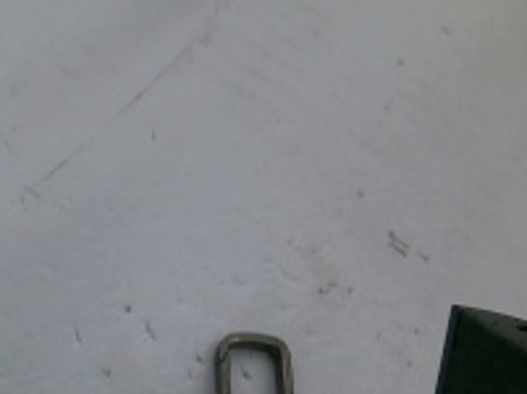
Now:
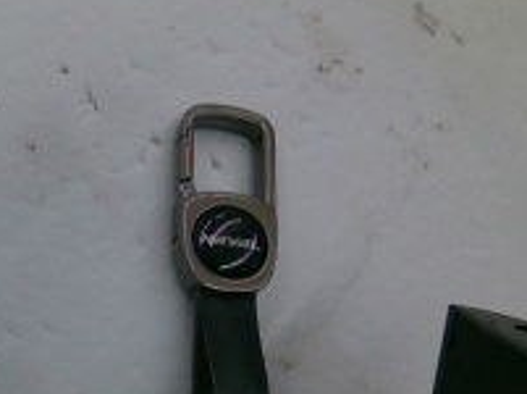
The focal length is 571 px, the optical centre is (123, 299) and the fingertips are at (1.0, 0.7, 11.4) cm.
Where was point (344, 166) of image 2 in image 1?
[345, 370]
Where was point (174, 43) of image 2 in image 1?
[208, 280]
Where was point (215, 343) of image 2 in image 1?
out of view
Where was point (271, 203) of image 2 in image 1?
out of view
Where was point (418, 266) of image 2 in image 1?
out of view
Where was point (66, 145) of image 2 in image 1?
[133, 369]
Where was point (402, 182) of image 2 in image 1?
[391, 379]
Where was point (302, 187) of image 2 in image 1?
[314, 390]
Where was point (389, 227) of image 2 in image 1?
out of view
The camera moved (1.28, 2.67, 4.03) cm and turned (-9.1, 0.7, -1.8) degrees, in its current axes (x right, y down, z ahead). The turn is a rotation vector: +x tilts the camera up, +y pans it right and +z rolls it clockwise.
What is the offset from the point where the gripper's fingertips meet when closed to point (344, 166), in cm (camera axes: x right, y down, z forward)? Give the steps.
In image 1: (345, 370)
Lens distortion: small
With the camera's turn undone = (345, 370) rotated by (9.1, -0.7, 1.8) degrees = (334, 286)
Shift in y = 286 − 166 = 120 px
Pixels from centre = 286 − 299 = -13 px
Depth = (focal length × move down − pixels from centre × move ahead) / shift = (571 × 2.67 − (-13) × 4.03) / 120 = (1524.57 − (-52.39)) / 120 = 1576.96 / 120 = 13.1 cm
Right of the camera = (x − centre x) × depth / focal length = (344 − 123) × 13.1 / 571 = 5.1 cm
Down from the camera = (y − centre y) × depth / focal length = (166 − 299) × 13.1 / 571 = -3.1 cm
Offset = (right, down, depth) − fingertips = (5.1, -3.1, 13.1) − (1.0, 0.7, 11.4) = (4.1, -3.8, 1.7) cm
Would the fingertips close on that exact spot? no
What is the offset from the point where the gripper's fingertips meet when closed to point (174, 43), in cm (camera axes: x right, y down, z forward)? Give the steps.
In image 1: (208, 280)
Lens distortion: small
With the camera's turn undone = (208, 280) rotated by (9.1, -0.7, 1.8) degrees = (204, 191)
Shift in y = 191 − 43 = 148 px
Pixels from centre = 191 − 299 = -108 px
Depth = (focal length × move down − pixels from centre × move ahead) / shift = (571 × 2.67 − (-108) × 4.03) / 148 = (1524.57 − (-435.24)) / 148 = 1959.81 / 148 = 13.2 cm
Right of the camera = (x − centre x) × depth / focal length = (174 − 123) × 13.2 / 571 = 1.2 cm
Down from the camera = (y − centre y) × depth / focal length = (43 − 299) × 13.2 / 571 = -5.9 cm
Offset = (right, down, depth) − fingertips = (1.2, -5.9, 13.2) − (1.0, 0.7, 11.4) = (0.2, -6.6, 1.8) cm
Would the fingertips close on that exact spot? no
